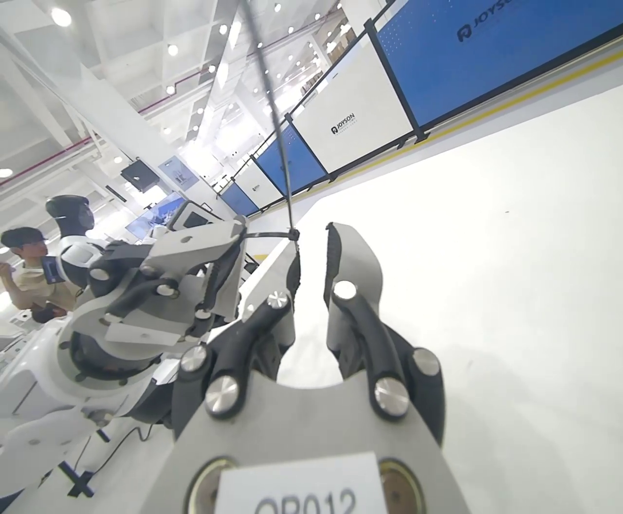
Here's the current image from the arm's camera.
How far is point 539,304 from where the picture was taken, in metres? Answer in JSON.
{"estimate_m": 0.17}

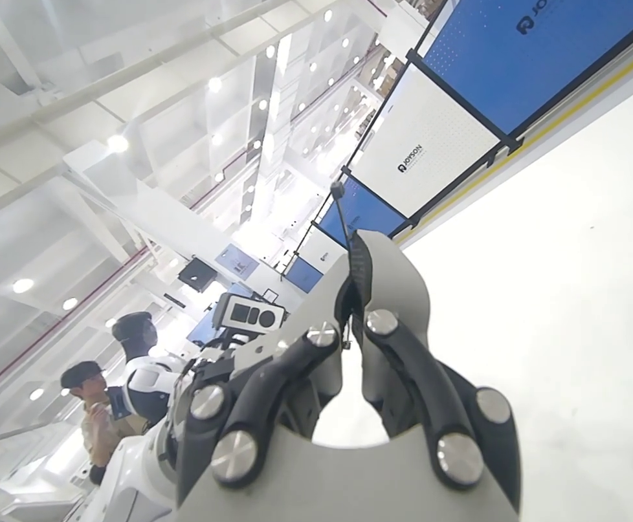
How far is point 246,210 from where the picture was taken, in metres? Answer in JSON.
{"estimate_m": 5.99}

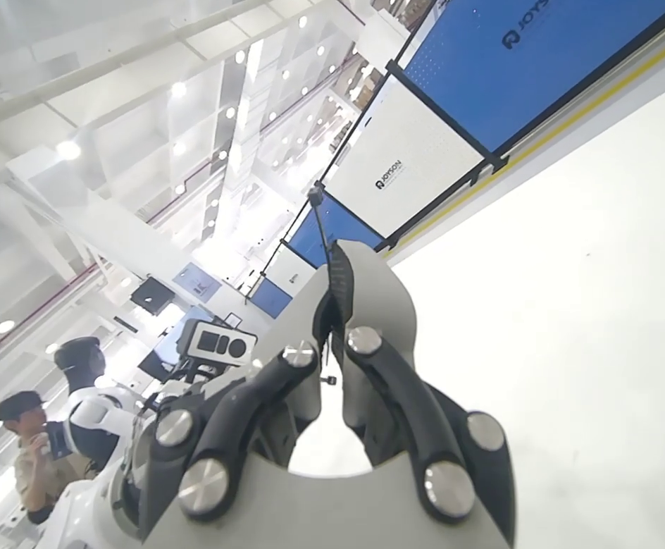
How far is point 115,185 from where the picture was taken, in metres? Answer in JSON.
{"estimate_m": 3.93}

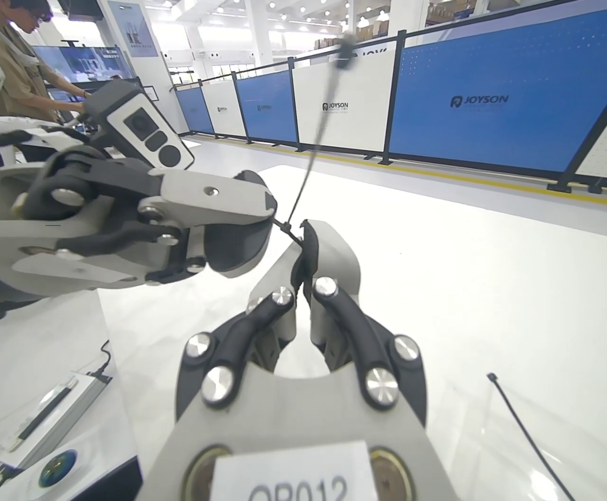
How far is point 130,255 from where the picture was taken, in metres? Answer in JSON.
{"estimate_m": 0.11}

